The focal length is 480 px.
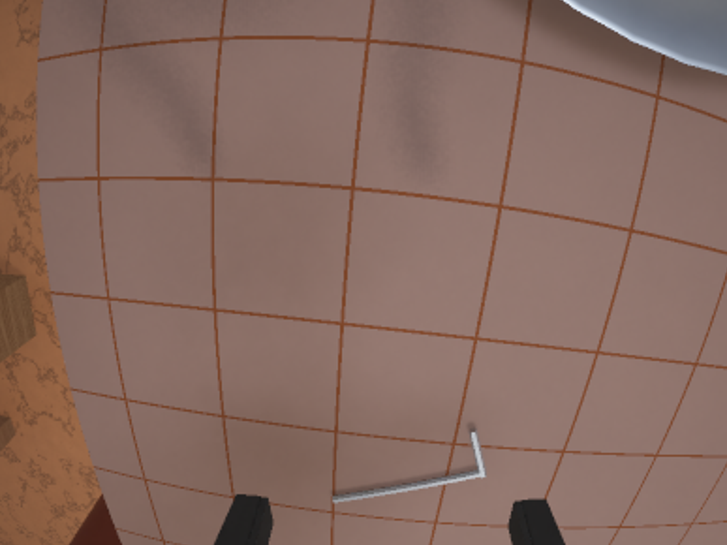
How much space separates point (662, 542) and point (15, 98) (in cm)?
161.2

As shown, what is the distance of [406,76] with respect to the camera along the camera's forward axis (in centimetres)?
16.7

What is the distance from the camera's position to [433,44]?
0.531ft

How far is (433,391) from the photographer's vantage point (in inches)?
8.11

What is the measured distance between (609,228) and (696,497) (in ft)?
0.598

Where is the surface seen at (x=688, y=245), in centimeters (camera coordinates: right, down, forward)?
(13.7, -1.6, 17.3)

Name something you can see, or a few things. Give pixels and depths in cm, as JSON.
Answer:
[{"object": "hex key", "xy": [427, 482], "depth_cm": 22.0}]

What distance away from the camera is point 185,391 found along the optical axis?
0.219 m

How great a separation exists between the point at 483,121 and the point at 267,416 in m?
0.161

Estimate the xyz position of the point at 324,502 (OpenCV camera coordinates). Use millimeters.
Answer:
(-22, 121, 234)

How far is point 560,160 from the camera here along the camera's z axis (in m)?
0.170

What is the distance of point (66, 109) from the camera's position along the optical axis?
7.09 inches

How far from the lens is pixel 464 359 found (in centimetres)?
20.0

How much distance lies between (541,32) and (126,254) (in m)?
0.192

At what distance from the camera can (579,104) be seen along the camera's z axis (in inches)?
6.39
